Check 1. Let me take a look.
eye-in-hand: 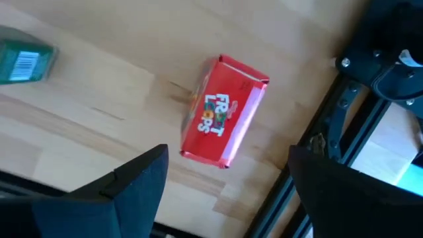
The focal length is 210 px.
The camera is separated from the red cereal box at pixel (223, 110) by 14.5 centimetres.
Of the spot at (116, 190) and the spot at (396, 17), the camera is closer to the spot at (116, 190).
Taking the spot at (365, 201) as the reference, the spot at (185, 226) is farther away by 24.7 centimetres.
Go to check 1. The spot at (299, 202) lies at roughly 30.9 centimetres from the camera.
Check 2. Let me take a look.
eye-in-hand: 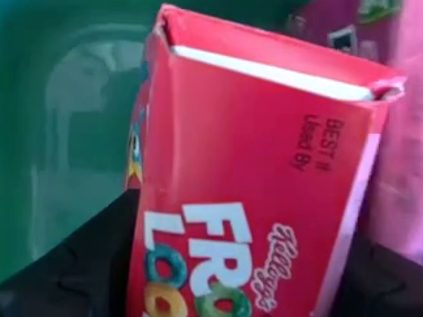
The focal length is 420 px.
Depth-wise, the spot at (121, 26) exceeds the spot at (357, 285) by 11.6 centimetres.
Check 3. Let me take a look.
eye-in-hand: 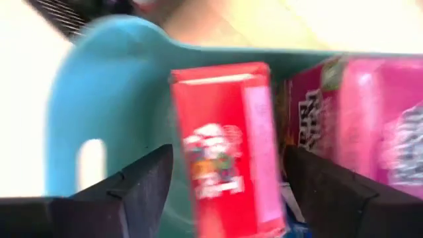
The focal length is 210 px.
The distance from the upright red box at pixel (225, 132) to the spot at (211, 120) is 0.7 centimetres.
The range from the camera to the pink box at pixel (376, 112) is 8.4 centimetres.
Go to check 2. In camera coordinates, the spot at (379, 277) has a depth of 6.8 centimetres.
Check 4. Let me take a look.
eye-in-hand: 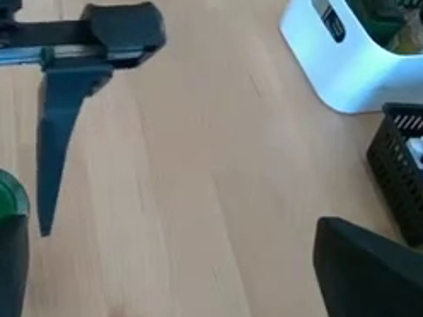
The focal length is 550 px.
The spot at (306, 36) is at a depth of 51.4 centimetres.
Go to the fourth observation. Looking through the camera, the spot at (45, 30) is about 23.7 centimetres away.
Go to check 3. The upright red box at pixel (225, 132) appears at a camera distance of 8.6 centimetres.
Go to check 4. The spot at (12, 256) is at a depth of 9.0 centimetres.
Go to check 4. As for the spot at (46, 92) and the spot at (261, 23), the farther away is the spot at (261, 23).
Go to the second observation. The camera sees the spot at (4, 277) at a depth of 17.4 centimetres.
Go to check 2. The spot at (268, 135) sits 6.2 centimetres from the camera.
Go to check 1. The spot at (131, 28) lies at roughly 24.1 centimetres from the camera.
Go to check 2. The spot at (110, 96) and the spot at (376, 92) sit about 14.9 centimetres from each other.
